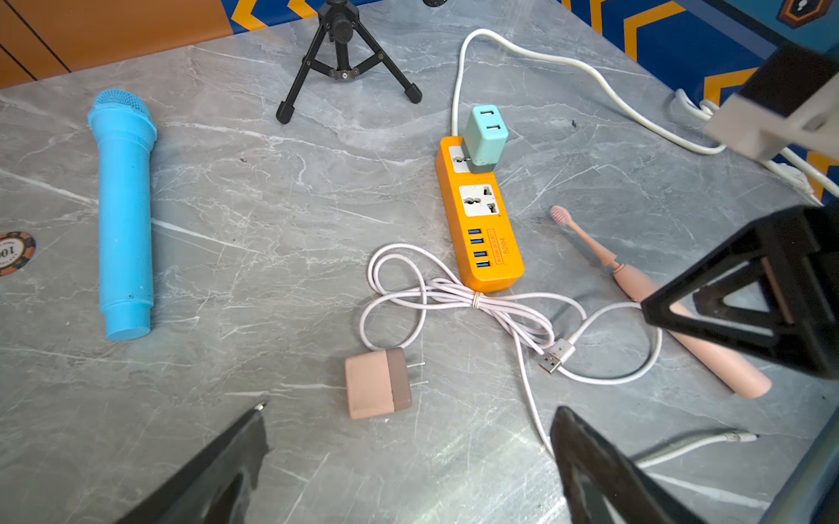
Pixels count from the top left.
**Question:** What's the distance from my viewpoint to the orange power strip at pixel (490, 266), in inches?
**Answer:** 10.2 inches

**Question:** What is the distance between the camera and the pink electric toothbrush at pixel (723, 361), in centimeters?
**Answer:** 25.2 centimeters

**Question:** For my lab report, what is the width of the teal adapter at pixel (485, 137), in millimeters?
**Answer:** 40 millimeters

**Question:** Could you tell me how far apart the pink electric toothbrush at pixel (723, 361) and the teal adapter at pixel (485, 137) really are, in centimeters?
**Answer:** 27.4 centimeters

